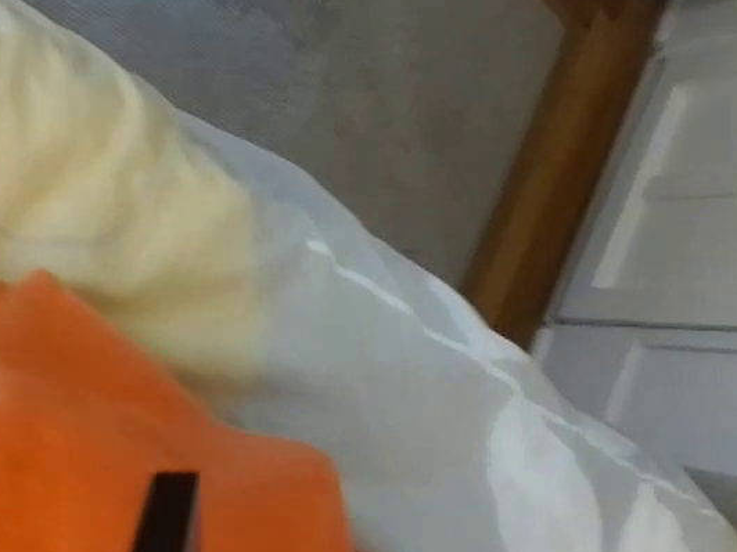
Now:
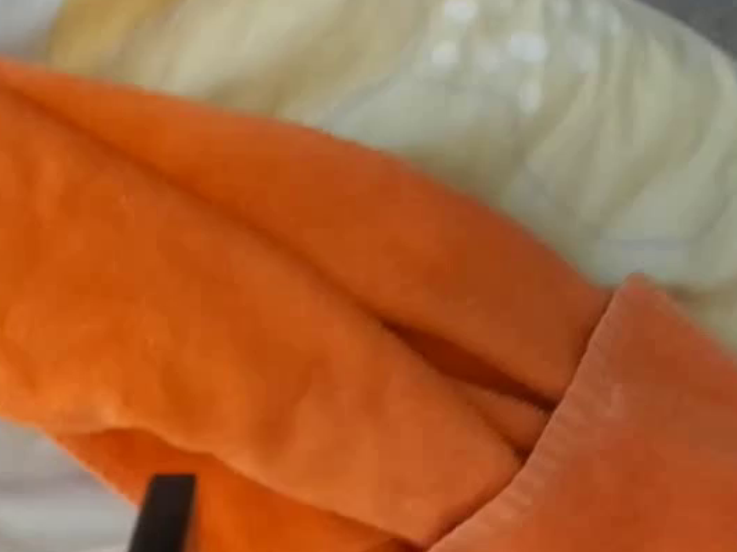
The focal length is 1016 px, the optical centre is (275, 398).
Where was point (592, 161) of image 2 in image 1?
out of view
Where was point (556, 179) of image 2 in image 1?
out of view
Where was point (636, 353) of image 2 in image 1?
[31, 344]
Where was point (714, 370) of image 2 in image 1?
[123, 366]
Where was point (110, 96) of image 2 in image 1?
out of view
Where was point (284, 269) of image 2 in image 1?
out of view
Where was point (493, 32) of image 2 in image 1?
out of view
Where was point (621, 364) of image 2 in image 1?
[9, 352]
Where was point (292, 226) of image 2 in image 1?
out of view
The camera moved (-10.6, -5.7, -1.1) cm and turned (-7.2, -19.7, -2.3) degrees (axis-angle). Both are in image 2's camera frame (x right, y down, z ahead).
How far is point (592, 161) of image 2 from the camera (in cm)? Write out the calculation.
In image 1: out of view, so can't triangulate
Depth by eye ≈ 45.4 cm
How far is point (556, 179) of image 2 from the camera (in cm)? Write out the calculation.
In image 1: out of view, so can't triangulate
Depth by eye ≈ 45.5 cm
